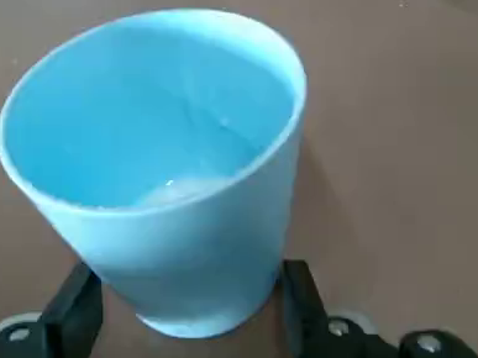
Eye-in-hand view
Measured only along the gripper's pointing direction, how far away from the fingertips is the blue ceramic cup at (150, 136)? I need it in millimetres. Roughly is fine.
15 mm

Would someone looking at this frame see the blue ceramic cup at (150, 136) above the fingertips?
Yes

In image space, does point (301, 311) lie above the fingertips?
No

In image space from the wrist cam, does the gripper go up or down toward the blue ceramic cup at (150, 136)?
Up

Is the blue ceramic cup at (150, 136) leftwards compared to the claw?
Yes

